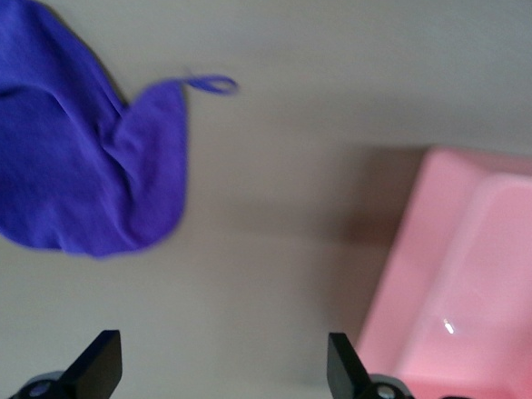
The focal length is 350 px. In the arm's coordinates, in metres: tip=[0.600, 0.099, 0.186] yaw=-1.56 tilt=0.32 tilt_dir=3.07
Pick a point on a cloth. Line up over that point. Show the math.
Cloth: pixel (58, 165)
Going straight down, the gripper lands at: (242, 188)
Gap right in the image ≈ -0.172 m
Gap up in the image ≈ 0.025 m
Image right, in the arm's axes = (cos(yaw), sin(yaw)) = (cos(-1.56), sin(-1.56)) = (0.011, -1.000)
Image up, in the arm's axes = (-sin(yaw), cos(yaw)) = (1.000, 0.011)
Move = gap right × image right + gap up × image up = -0.172 × (0.011, -1.000) + 0.025 × (1.000, 0.011) = (0.023, 0.172) m
Target = tip + move = (0.600, 0.099) + (0.023, 0.172) = (0.623, 0.271) m
Distance to move = √(0.023² + 0.172²) = 0.174 m
Lined up to begin with (within 0.02 m)? 0.174 ≥ 0.02, so no
